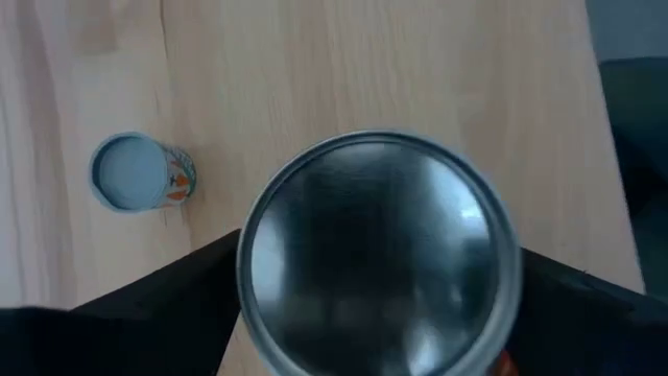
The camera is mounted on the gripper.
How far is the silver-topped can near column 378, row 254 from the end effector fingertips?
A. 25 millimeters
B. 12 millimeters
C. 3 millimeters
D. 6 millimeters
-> A
